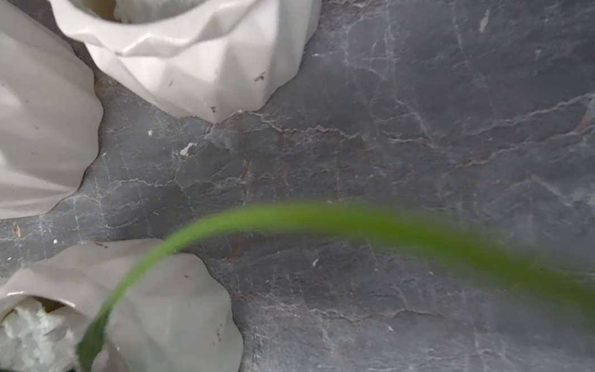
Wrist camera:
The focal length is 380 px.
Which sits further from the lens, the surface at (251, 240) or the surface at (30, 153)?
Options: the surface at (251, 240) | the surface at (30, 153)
the surface at (251, 240)
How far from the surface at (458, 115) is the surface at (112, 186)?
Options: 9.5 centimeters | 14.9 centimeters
14.9 centimeters
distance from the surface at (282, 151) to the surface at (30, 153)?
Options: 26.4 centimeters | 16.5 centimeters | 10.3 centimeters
10.3 centimeters
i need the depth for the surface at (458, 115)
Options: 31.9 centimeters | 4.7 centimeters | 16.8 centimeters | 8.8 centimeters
16.8 centimeters
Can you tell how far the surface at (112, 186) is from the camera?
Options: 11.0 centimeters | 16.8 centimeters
16.8 centimeters
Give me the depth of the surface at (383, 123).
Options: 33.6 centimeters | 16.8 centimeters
16.8 centimeters
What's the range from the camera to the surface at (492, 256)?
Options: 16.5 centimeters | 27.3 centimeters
16.5 centimeters
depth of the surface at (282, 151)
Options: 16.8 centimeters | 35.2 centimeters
16.8 centimeters
